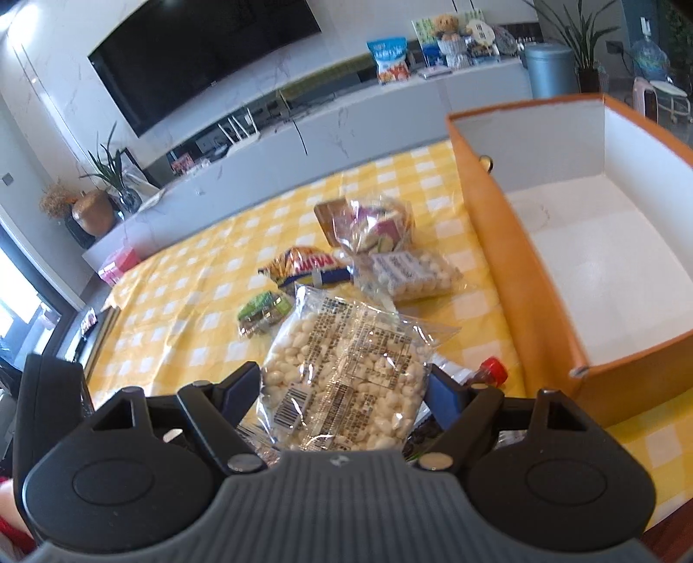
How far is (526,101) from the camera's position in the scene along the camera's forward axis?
258 mm

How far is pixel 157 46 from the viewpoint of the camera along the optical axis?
1098 millimetres

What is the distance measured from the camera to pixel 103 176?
60.89 inches

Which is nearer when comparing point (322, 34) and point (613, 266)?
point (613, 266)

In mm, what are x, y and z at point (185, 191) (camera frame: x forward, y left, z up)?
(1581, 859, 551)

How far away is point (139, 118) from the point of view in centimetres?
138.2

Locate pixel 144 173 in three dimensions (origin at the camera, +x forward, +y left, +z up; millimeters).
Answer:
(1744, 1286, 772)

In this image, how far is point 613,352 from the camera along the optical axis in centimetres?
18.2

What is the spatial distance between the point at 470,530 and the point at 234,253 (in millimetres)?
509

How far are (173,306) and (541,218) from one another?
1.721 ft

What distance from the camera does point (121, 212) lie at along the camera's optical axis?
1.755m

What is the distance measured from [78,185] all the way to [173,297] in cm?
217.6

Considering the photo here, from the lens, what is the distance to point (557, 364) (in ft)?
0.399

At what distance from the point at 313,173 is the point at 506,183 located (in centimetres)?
131.3

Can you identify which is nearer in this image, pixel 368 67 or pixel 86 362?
pixel 86 362

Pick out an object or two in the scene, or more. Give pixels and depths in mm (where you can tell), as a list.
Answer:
- orange box (511, 269)
- green pack (260, 310): 316 mm
- yellow-blue bag (308, 269): 311 mm

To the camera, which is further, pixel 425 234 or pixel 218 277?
pixel 218 277

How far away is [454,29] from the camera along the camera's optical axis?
1093 mm
